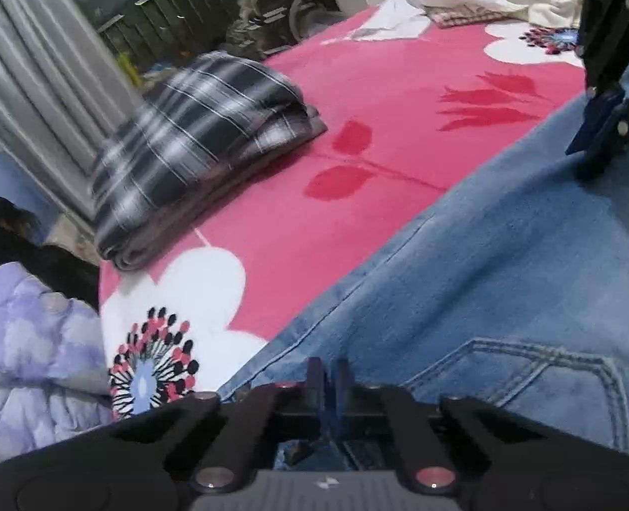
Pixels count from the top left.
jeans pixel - (498, 258)
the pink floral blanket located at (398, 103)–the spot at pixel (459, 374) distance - 27.8 centimetres.
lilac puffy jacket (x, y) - (17, 338)
